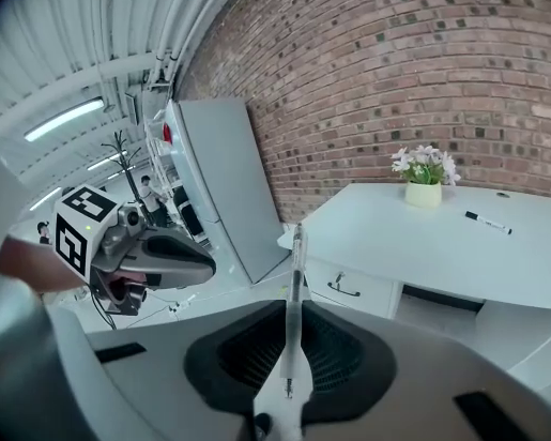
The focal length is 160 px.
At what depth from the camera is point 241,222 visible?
1302 millimetres

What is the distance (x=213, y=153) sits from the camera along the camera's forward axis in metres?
1.077

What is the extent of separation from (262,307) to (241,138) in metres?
1.332

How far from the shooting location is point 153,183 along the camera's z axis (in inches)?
140.89

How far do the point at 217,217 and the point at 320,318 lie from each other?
1177 millimetres

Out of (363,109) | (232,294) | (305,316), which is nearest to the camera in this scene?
(305,316)

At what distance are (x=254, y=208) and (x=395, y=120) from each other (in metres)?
1.151

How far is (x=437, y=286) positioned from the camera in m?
0.198

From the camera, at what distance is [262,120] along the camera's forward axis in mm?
1205

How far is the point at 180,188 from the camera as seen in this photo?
81.21 inches

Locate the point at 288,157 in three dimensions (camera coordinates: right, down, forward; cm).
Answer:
(9.3, -48.5, 120.1)

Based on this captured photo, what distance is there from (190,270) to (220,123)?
122.0cm

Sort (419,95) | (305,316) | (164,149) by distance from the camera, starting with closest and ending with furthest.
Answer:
(305,316)
(419,95)
(164,149)

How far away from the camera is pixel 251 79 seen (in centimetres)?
106.8

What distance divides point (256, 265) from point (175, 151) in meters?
1.159

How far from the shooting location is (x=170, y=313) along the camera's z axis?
1.357m

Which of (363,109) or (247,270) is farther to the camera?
(247,270)

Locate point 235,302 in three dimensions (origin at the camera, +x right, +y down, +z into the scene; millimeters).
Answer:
(-361, 718, 1335)

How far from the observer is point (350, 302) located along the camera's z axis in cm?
49.8

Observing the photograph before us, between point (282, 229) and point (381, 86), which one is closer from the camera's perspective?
point (381, 86)

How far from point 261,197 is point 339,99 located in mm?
952

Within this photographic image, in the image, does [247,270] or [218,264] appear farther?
[218,264]

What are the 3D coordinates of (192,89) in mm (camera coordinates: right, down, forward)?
(-1236, -1850, 1840)
